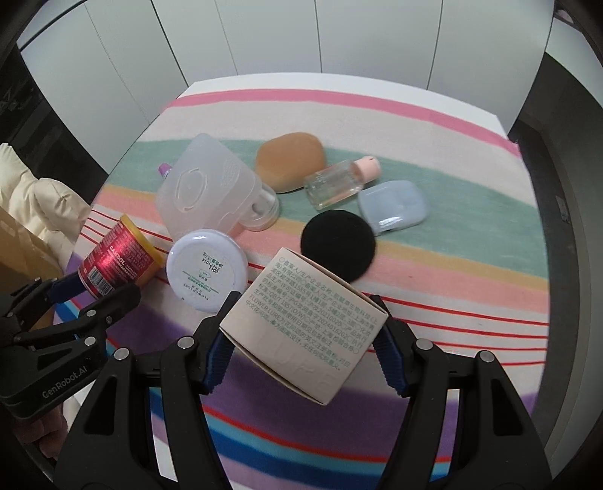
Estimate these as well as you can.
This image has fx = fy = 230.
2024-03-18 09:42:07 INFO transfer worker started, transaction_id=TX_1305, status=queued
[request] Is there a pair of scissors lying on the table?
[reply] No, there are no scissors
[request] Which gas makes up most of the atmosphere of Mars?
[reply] Carbon dioxide
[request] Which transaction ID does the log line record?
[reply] TX_1305
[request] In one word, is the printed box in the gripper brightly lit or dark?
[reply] Bright
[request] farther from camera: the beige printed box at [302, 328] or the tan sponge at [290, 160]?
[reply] The tan sponge.
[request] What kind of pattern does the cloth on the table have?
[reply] Multicoloured stripes
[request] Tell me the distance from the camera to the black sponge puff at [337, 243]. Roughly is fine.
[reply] Roughly 16 cm.
